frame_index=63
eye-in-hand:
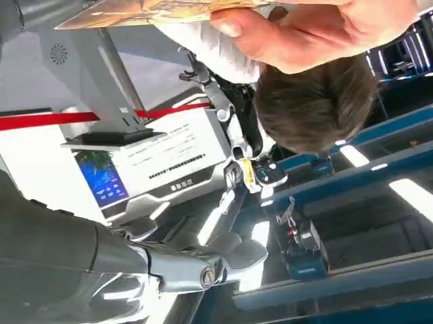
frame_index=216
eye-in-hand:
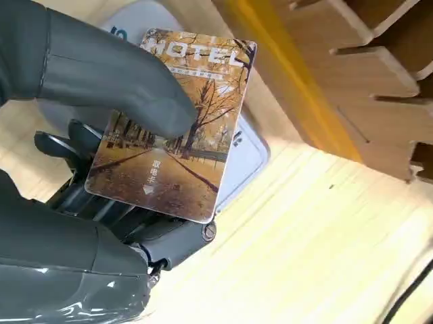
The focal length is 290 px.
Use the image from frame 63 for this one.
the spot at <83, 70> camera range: 1.3 meters
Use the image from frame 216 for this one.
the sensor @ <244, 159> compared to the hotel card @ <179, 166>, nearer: The hotel card
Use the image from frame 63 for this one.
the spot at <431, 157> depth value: 3.6 meters
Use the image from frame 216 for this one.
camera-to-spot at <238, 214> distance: 0.2 meters
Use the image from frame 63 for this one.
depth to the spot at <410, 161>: 3.7 meters
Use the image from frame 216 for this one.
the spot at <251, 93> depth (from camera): 0.2 meters
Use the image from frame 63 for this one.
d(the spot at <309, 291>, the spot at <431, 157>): 2.5 meters
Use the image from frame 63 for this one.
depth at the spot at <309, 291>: 2.2 meters
